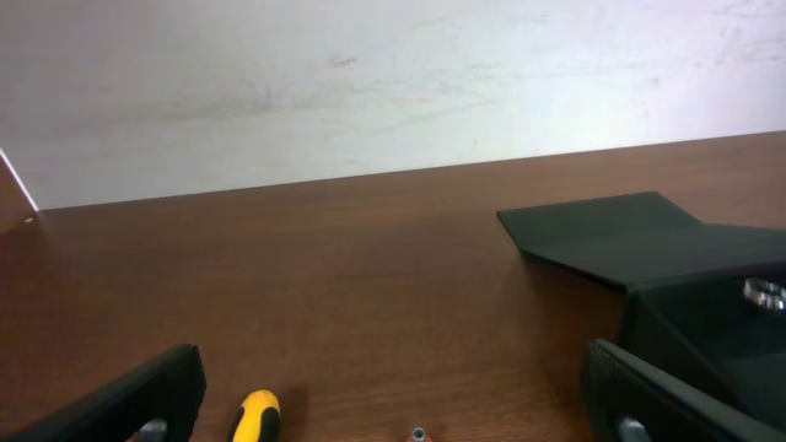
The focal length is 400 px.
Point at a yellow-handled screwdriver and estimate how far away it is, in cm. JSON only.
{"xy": [258, 421], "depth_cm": 23.7}
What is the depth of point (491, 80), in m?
0.581
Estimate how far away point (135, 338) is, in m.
0.355
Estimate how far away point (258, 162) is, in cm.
61.7
